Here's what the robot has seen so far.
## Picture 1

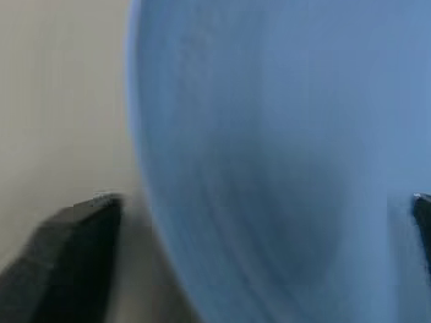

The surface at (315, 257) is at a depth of 11.0 centimeters.
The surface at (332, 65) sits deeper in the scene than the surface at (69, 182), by 2.9 centimeters.
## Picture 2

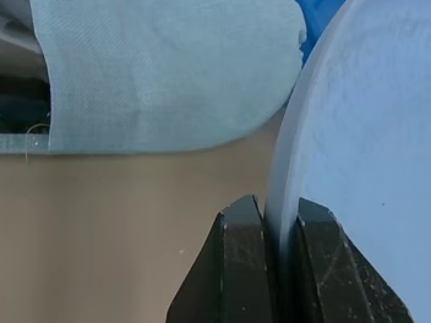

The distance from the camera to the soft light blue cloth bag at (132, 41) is 32.9 centimeters.
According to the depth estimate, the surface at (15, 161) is 29.5 centimeters from the camera.
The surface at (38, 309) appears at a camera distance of 25.0 centimeters.
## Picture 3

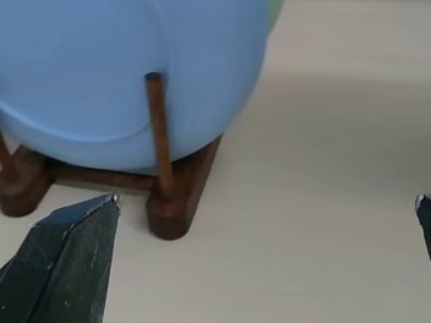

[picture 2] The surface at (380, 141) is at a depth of 14.1 centimeters.
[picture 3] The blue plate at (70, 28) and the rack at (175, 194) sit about 10.0 centimeters from each other.
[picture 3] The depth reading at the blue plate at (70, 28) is 21.6 centimeters.
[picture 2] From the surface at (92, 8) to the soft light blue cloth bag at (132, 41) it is 3.2 centimeters.
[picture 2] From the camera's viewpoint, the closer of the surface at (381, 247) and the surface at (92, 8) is the surface at (381, 247).
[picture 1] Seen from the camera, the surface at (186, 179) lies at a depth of 10.9 centimeters.
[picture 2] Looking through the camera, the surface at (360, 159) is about 13.4 centimeters away.
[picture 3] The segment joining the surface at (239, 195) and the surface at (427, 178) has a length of 11.5 centimeters.
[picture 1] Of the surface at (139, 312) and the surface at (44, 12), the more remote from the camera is the surface at (44, 12).
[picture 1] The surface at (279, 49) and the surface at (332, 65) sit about 1.6 centimeters from each other.
